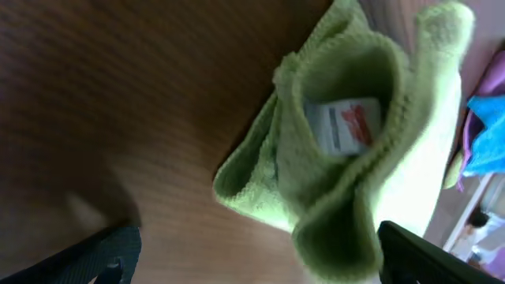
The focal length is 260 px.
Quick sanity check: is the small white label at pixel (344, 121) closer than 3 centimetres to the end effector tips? nope
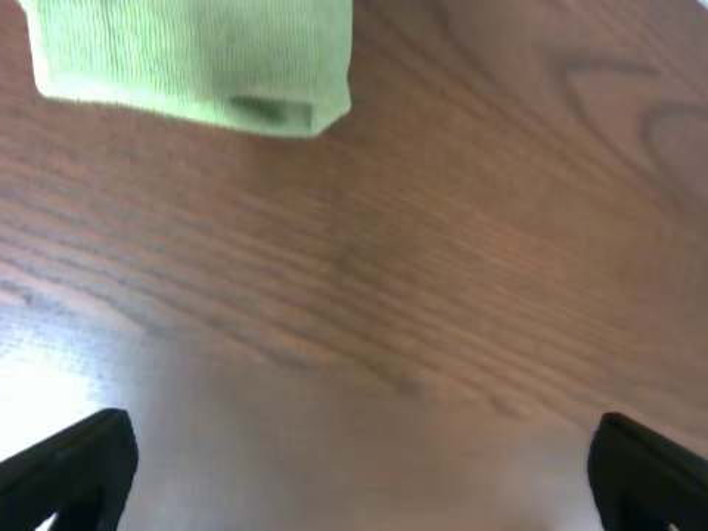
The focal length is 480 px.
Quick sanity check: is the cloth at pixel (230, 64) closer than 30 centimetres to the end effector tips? yep
